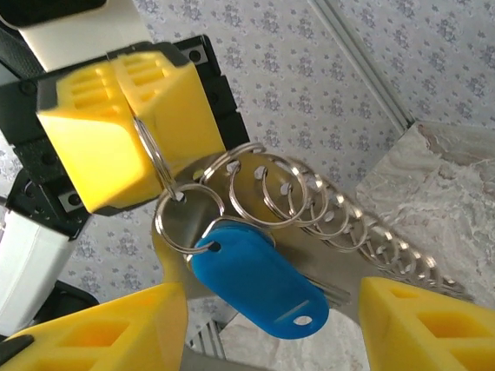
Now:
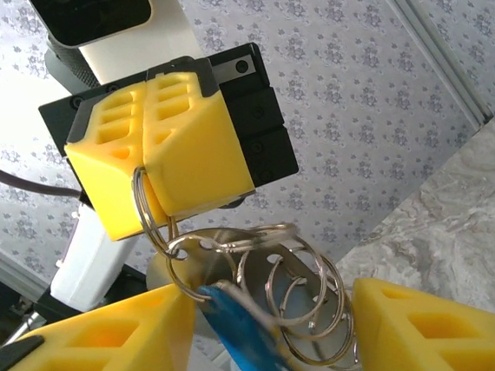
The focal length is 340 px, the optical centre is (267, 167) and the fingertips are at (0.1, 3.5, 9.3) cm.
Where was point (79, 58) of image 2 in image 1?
[16, 47]
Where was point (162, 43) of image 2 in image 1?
[113, 33]
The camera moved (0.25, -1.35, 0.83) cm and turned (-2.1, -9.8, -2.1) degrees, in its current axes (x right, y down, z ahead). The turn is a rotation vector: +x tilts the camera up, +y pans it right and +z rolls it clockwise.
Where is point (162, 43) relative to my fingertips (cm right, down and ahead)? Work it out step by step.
Same point in image 1: (113, 33)
Lens distortion: small
Corrected for the turn = (113, 33) rotated by (2.1, 9.8, 2.1) degrees = (182, 22)
Disparity in y = 22 - 43 = -21 px
Pixels from centre = 22 - 167 = -145 px
Depth = (focal length · move down - pixels from centre · move ahead) / disparity = (340 · (-1.35) - (-145) · 0.83) / (-21) = (-459 - (-120.35)) / (-21) = -338.65 / (-21) = 16.1 cm
Right of the camera = (x - centre x) · depth / focal length = (162 - 267) · 16.1 / 340 = -5.0 cm
Down from the camera = (y - centre y) · depth / focal length = (43 - 167) · 16.1 / 340 = -5.9 cm
From the fingertips = (right, down, depth) - fingertips = (-5.0, -5.9, 16.1) - (0.1, 3.5, 9.3) = (-5.1, -9.4, 6.8) cm
Between the fingers? no
